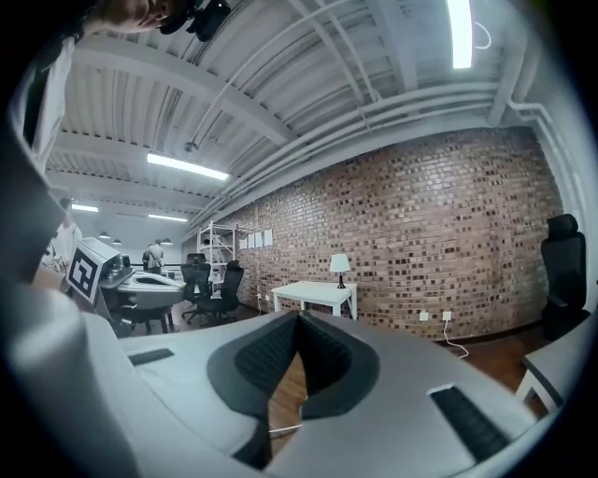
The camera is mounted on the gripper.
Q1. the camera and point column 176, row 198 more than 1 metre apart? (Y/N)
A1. Y

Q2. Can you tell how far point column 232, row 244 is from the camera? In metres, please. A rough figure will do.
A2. about 3.2 metres

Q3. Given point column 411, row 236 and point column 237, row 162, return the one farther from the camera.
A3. point column 237, row 162

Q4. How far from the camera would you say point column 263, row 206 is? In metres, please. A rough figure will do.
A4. about 2.6 metres

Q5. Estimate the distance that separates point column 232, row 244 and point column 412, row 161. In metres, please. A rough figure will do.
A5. about 3.6 metres

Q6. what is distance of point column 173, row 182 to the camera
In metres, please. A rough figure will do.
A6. about 2.4 metres

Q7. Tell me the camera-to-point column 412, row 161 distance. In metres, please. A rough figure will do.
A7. about 1.2 metres

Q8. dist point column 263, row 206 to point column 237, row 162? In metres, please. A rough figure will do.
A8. about 1.0 metres

